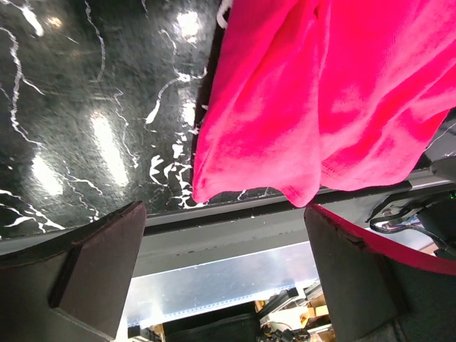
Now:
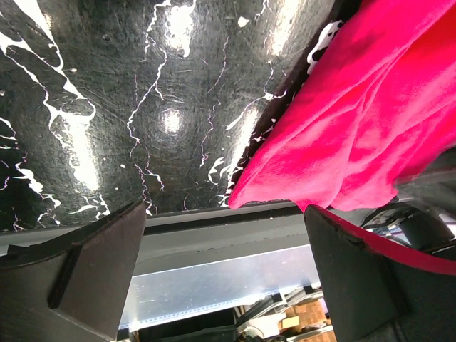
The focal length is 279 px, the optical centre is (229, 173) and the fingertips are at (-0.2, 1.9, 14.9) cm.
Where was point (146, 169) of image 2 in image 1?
[69, 175]
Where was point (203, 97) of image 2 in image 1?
[95, 87]
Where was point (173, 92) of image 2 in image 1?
[51, 84]
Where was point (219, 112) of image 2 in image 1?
[125, 103]
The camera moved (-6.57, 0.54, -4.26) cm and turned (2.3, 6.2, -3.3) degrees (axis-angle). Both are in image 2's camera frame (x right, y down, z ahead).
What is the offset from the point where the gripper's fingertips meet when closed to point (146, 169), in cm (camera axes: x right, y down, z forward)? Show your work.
Match in image 1: (69, 175)
Lens distortion: small
Without the rotation = (69, 175) rotated by (-2.3, -6.2, 3.3) degrees = (26, 176)
Shift in x = 26 − 146 = -120 px
Pixels from centre = 26 − 229 = -203 px
Depth = (focal length × move right − pixels from centre × move ahead) / shift = (279 × (-6.57) − (-203) × (-4.26)) / (-120) = (-1833.03 − 864.78) / (-120) = -2697.81 / (-120) = 22.5 cm
Right of the camera = (x − centre x) × depth / focal length = (146 − 229) × 22.5 / 279 = -6.7 cm
Down from the camera = (y − centre y) × depth / focal length = (169 − 173) × 22.5 / 279 = -0.3 cm
From the fingertips = (right, down, depth) − fingertips = (-6.7, -0.3, 22.5) − (-0.2, 1.9, 14.9) = (-6.5, -2.2, 7.6) cm
Between the fingers? no
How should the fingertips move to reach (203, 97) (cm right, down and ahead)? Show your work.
Match in image 1: (95, 87)
Lens distortion: small
Without the rotation = (95, 87) rotated by (-2.3, -6.2, 3.3) degrees = (63, 86)
Shift in x = 63 − 203 = -140 px
Pixels from centre = 63 − 229 = -166 px
Depth = (focal length × move right − pixels from centre × move ahead) / shift = (279 × (-6.57) − (-166) × (-4.26)) / (-140) = (-1833.03 − 707.16) / (-140) = -2540.19 / (-140) = 18.1 cm
Right of the camera = (x − centre x) × depth / focal length = (203 − 229) × 18.1 / 279 = -1.7 cm
Down from the camera = (y − centre y) × depth / focal length = (97 − 173) × 18.1 / 279 = -4.9 cm
From the fingertips = (right, down, depth) − fingertips = (-1.7, -4.9, 18.1) − (-0.2, 1.9, 14.9) = (-1.5, -6.8, 3.2) cm
Between the fingers? no
